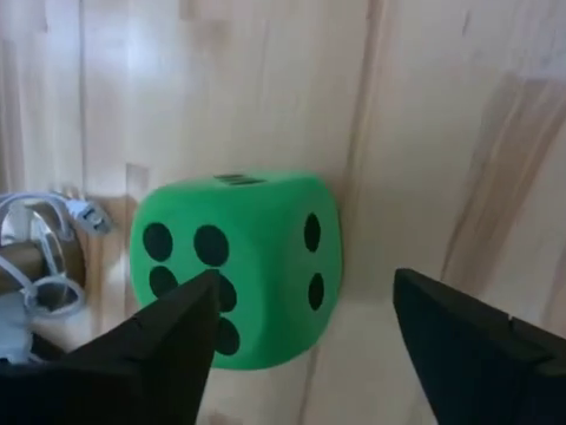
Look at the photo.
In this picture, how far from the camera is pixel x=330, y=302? 0.189 metres
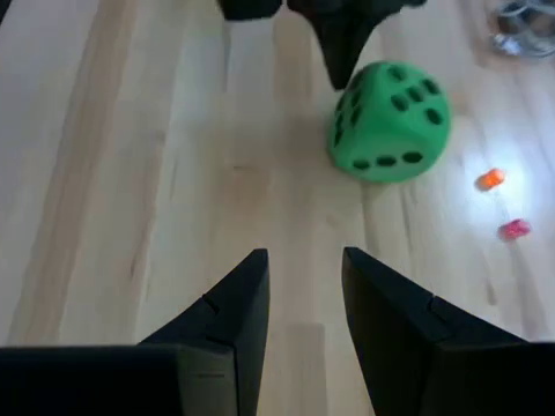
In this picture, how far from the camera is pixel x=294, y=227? 0.312 metres
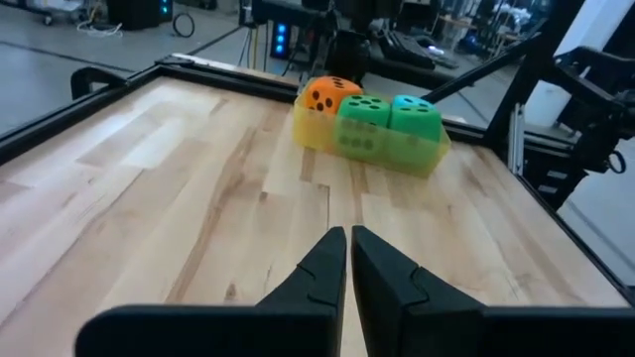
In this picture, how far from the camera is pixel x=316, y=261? 0.077 metres
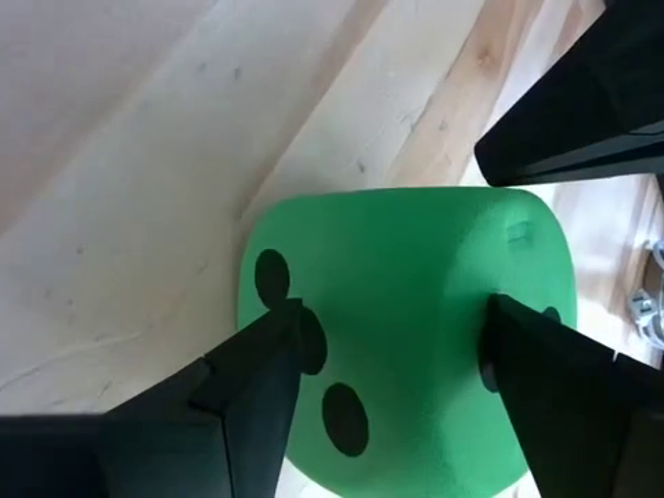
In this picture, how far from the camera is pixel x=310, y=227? 0.114 metres
